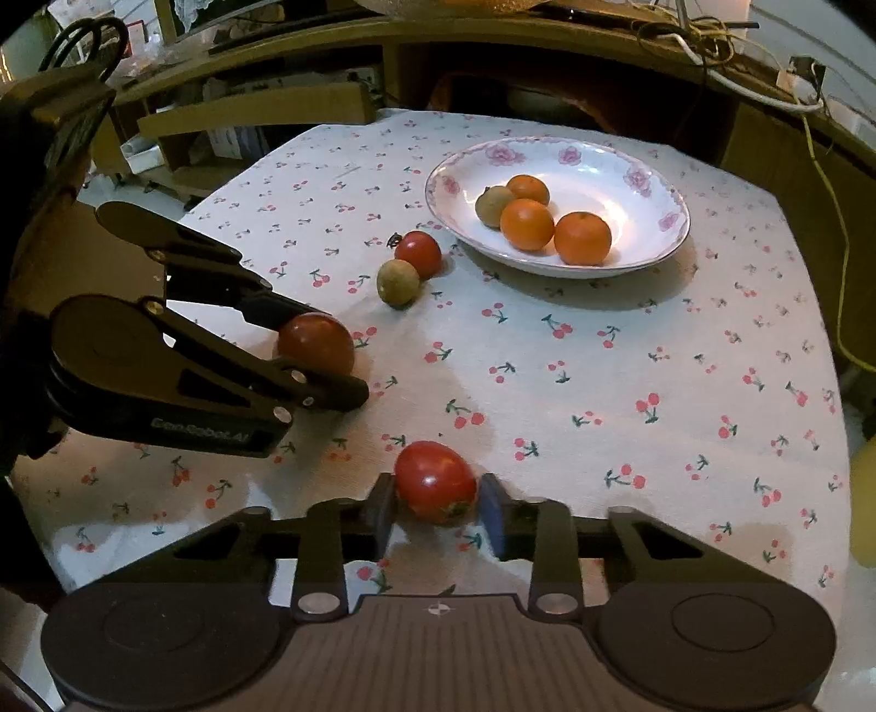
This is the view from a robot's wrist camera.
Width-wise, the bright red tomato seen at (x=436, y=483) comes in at 3 cm.
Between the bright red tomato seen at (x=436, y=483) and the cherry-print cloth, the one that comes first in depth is the bright red tomato.
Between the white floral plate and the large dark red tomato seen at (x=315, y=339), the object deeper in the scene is the white floral plate.
